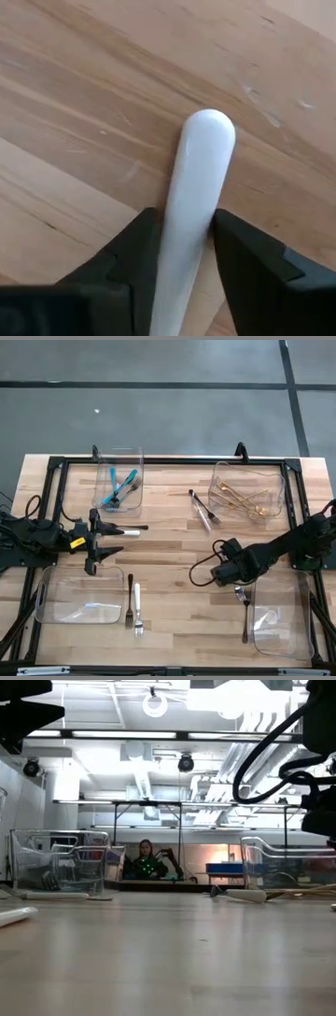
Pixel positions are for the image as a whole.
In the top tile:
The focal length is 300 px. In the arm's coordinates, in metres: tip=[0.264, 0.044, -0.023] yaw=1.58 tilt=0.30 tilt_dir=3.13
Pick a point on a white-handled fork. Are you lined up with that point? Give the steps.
White-handled fork: pixel (191, 200)
Where the gripper would land: (190, 219)
Offset right in the picture ~ -0.001 m
Offset up in the picture ~ 0.010 m
Picture right, in the arm's axes = (cos(yaw), sin(yaw)) = (cos(1.58), sin(1.58)) = (-0.009, 1.000)
Picture up, in the arm's axes = (-sin(yaw), cos(yaw)) = (-1.000, -0.009)
Move = offset right * picture right + offset up * picture up = -0.001 * (-0.009, 1.000) + 0.010 * (-1.000, -0.009) = (-0.010, -0.001) m
Goal = tip + move = (0.264, 0.044) + (-0.010, -0.001) = (0.254, 0.043) m
Length of the move = sqrt((-0.010)**2 + (-0.001)**2) = 0.010 m
Lined up (within 0.02 m)? 0.010 < 0.02, so yes
